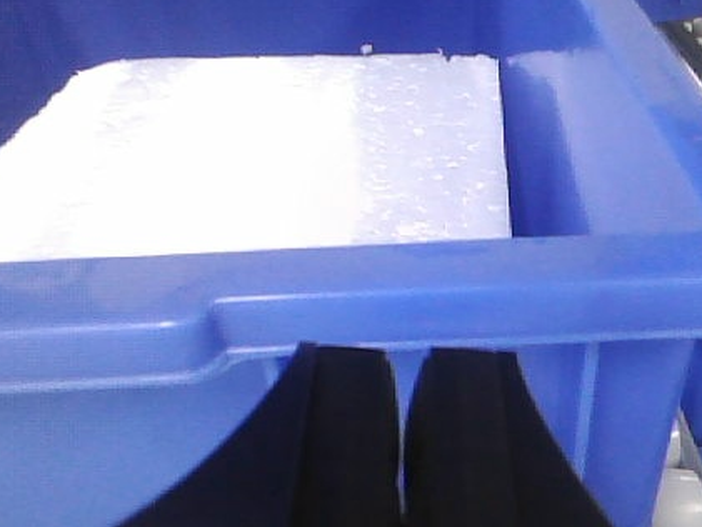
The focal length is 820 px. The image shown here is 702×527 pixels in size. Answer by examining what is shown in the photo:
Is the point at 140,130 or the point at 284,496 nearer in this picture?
the point at 284,496

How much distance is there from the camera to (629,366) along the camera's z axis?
0.183 m

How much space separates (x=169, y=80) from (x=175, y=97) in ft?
0.070

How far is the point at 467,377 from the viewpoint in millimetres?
108

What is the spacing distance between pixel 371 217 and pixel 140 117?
6.54 inches

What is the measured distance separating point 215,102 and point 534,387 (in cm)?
32.0

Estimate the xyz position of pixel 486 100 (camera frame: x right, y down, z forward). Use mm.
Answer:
(71, -85, 427)

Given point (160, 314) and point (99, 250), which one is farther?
point (99, 250)

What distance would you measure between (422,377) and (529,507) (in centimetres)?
2.8

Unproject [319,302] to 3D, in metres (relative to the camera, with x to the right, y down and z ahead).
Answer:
(-0.006, 0.008, 0.163)

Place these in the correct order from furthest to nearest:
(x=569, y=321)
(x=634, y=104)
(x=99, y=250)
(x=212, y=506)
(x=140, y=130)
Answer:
(x=140, y=130), (x=99, y=250), (x=634, y=104), (x=569, y=321), (x=212, y=506)

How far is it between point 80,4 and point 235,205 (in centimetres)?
29.0

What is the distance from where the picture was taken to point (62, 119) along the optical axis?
0.447 metres

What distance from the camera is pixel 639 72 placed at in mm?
220

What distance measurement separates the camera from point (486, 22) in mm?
524

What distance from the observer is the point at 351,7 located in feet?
1.890

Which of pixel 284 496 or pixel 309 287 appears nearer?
pixel 284 496

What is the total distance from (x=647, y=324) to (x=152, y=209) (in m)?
0.258

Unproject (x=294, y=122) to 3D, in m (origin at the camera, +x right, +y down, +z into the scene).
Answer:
(-0.030, -0.075, 0.433)

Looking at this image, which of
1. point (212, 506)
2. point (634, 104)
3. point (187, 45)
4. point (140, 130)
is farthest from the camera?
point (187, 45)

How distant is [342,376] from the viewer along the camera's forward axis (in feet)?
0.362

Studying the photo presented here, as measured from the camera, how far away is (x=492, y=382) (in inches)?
4.20

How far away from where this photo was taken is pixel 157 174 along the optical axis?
0.395 meters
